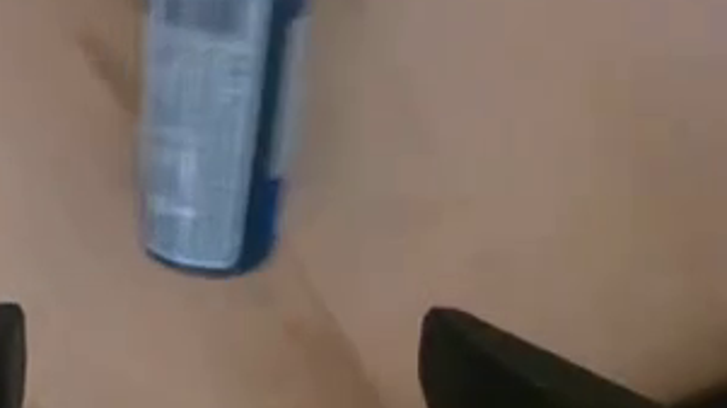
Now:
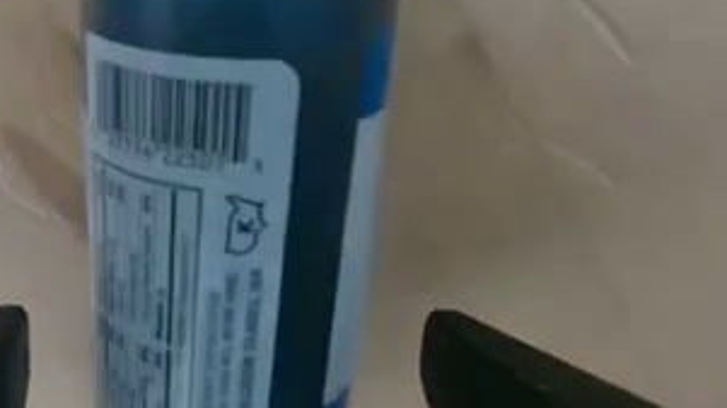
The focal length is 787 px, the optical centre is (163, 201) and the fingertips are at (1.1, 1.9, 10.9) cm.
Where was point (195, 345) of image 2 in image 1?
[207, 139]
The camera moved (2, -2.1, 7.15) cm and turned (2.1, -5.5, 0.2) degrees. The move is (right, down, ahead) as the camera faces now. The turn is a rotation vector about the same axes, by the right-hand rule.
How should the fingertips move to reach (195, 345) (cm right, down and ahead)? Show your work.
Same point in image 1: (207, 139)
Lens distortion: small
Corrected for the turn = (207, 139) rotated by (-2.1, 5.5, -0.2) degrees = (283, 167)
Parallax in y = 167 − 345 = -178 px
Pixels from centre = 167 − 201 = -34 px
Depth = (focal length × move down − pixels from centre × move ahead) ÷ parallax = (787 × (-2.1) − (-34) × 7.15) ÷ (-178) = (-1652.7 − (-243.1)) ÷ (-178) = -1409.6 ÷ (-178) = 7.9 cm
Right of the camera = (x − centre x) × depth ÷ focal length = (195 − 163) × 7.9 ÷ 787 = 0.3 cm
Down from the camera = (y − centre y) × depth ÷ focal length = (345 − 201) × 7.9 ÷ 787 = 1.4 cm
Offset = (right, down, depth) − fingertips = (0.3, 1.4, 7.9) − (1.1, 1.9, 10.9) = (-0.8, -0.5, -3.0) cm
Would the fingertips close on that exact spot? maybe
